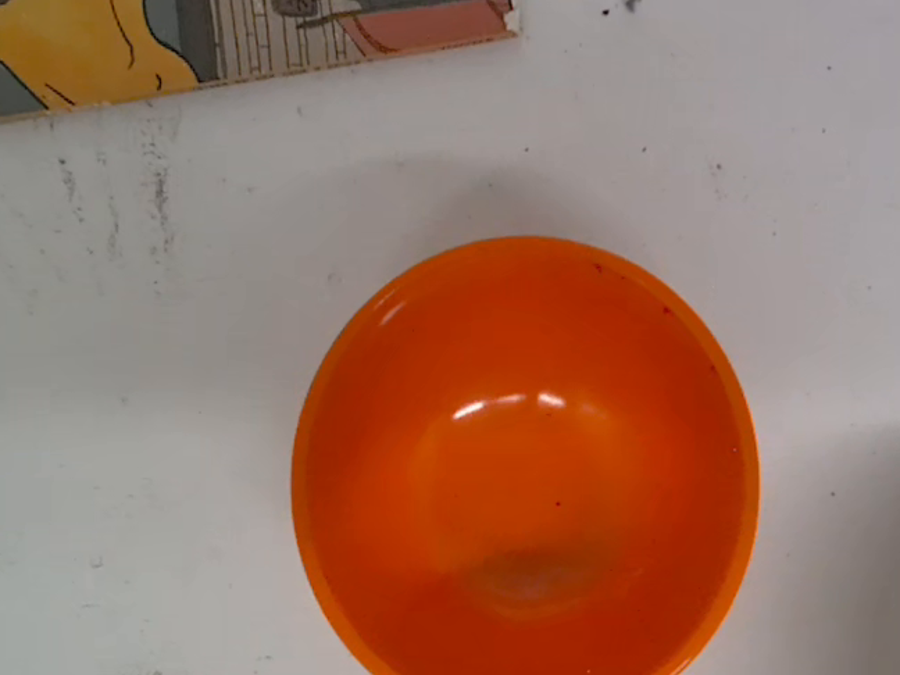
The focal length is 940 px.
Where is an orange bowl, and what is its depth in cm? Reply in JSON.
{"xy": [525, 482], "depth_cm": 26.9}
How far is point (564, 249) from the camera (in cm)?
22.9
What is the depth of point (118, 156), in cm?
30.0
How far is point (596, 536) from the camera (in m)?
0.266
